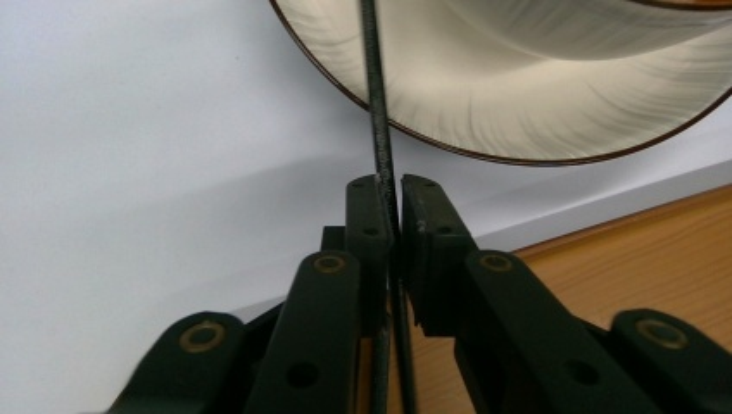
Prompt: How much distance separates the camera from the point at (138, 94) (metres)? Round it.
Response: The depth is 0.13 m.

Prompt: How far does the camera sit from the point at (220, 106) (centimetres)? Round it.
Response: Close to 14 cm.

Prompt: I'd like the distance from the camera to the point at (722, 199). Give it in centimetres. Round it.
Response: 14 cm or so.

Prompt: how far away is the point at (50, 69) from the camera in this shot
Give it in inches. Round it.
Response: Roughly 5 in from the viewpoint.

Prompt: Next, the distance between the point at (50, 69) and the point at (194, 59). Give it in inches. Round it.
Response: Just about 2 in.

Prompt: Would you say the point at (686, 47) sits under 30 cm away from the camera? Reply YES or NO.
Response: YES

